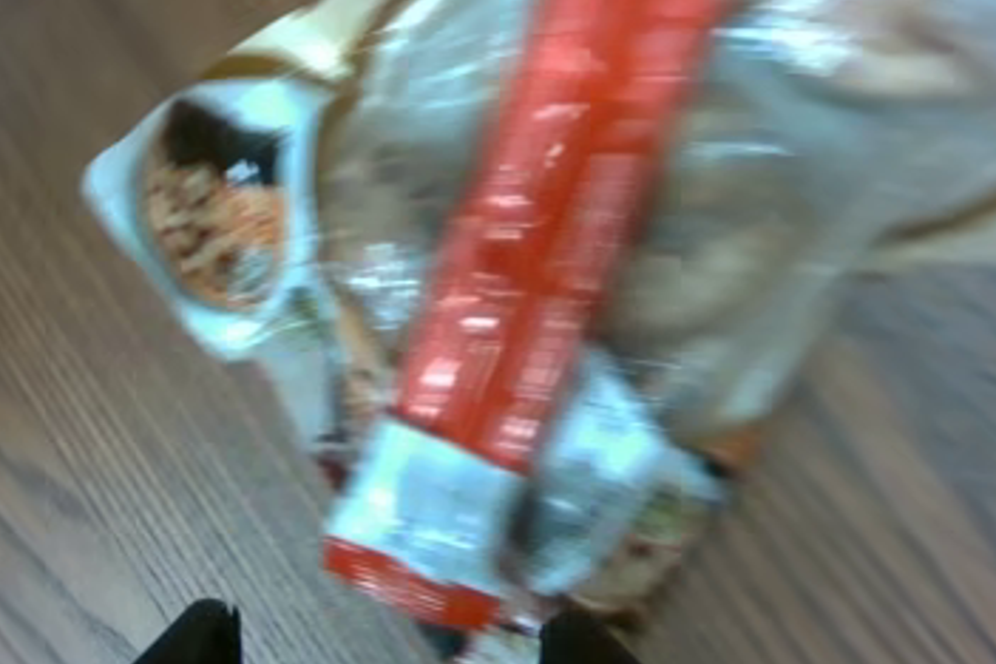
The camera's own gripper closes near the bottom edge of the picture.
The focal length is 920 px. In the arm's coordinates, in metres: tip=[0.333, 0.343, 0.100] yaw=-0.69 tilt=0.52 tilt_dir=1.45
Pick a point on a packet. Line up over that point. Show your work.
Packet: at (980, 46)
Where the gripper would land: (517, 518)
Error right in the image ~ 0.073 m
Error up in the image ~ 0.078 m
Image right, in the arm's axes = (cos(yaw), sin(yaw)) = (cos(-0.69), sin(-0.69)) = (0.771, -0.637)
Image up, in the arm's axes = (-sin(yaw), cos(yaw)) = (0.637, 0.771)
Move = error right * image right + error up * image up = 0.073 * (0.771, -0.637) + 0.078 * (0.637, 0.771) = (0.106, 0.014) m
New position = tip + move = (0.333, 0.343) + (0.106, 0.014) = (0.439, 0.357) m
Distance to move = sqrt(0.106**2 + 0.014**2) = 0.107 m
Lined up to begin with (within 0.02 m)? 0.107 >= 0.02, so no
